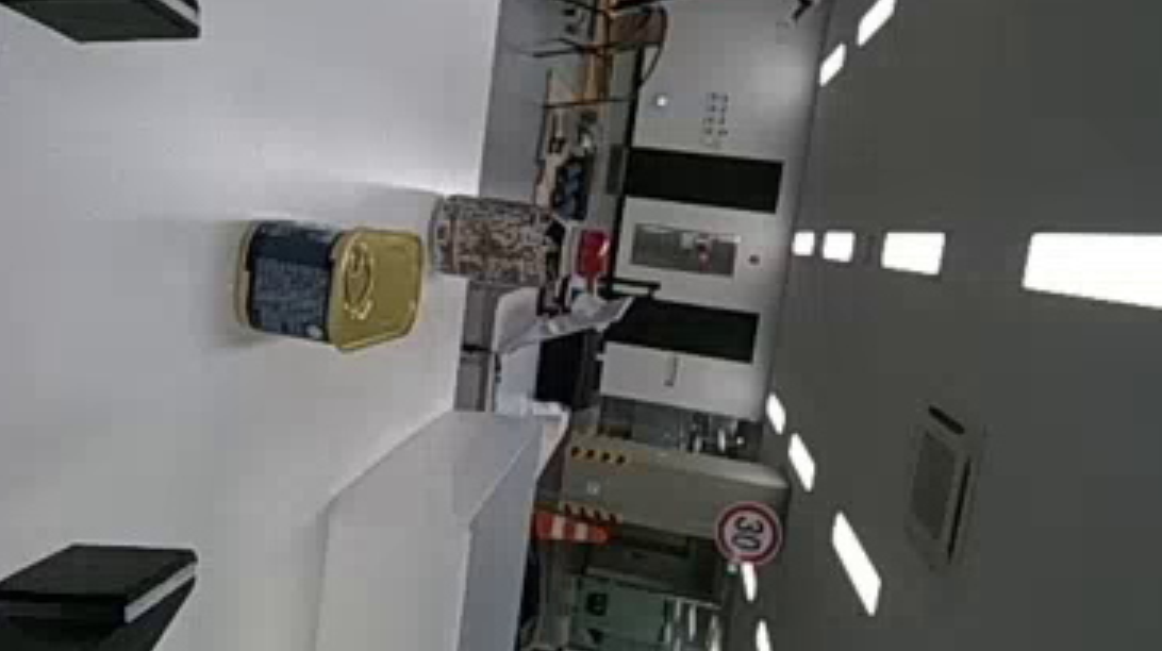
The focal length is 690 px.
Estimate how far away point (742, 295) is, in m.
8.480
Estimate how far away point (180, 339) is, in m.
0.273
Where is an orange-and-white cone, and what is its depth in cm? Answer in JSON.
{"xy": [573, 528], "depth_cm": 465.7}
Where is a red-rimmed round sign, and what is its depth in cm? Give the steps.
Position in the image: (745, 524)
Opposite edges: (716, 532), (780, 532)
Apparent size = 780 - 716 = 64 px
True size ≈ 42.6 cm
Depth = focal length * true size / apparent size = 690 * 42.6 / 64 = 459.3 cm
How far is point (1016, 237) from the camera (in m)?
3.514
